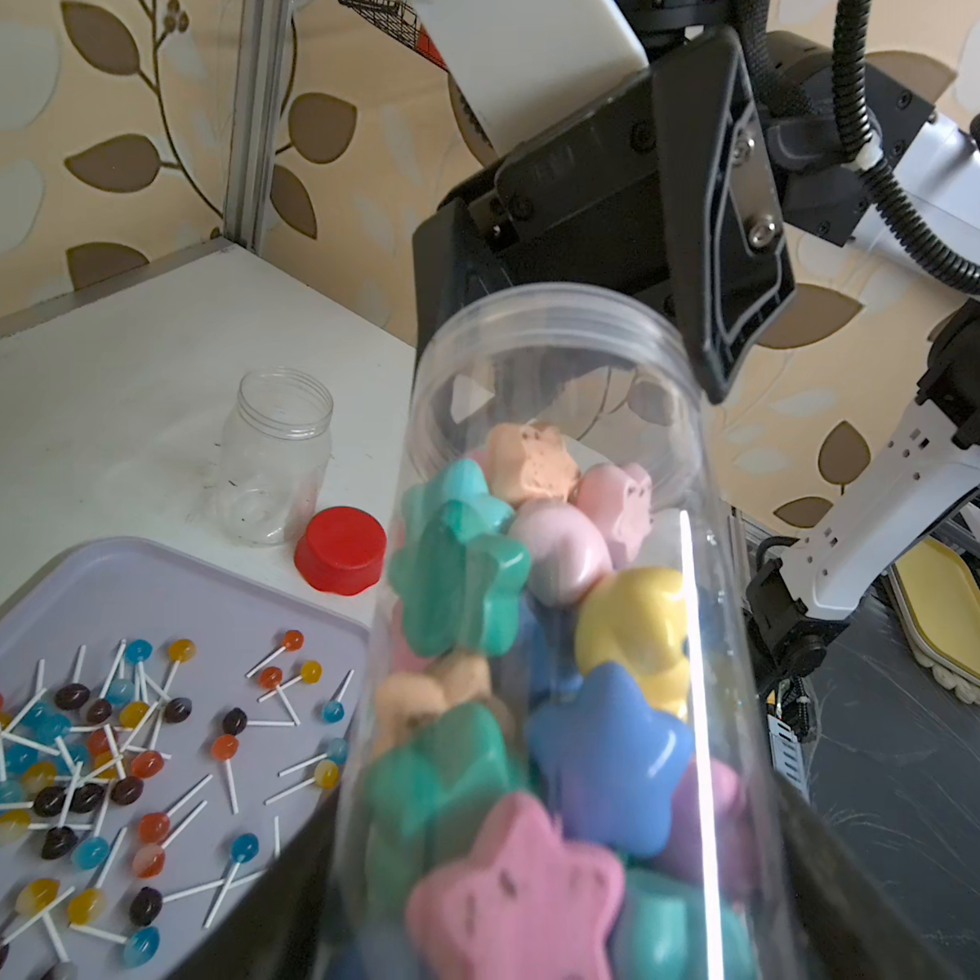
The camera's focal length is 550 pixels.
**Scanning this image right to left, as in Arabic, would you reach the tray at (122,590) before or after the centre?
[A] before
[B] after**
B

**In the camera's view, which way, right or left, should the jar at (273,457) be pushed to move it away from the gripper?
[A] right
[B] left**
B

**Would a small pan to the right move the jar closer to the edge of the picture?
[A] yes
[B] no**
A

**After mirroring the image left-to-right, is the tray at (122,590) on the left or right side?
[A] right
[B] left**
A

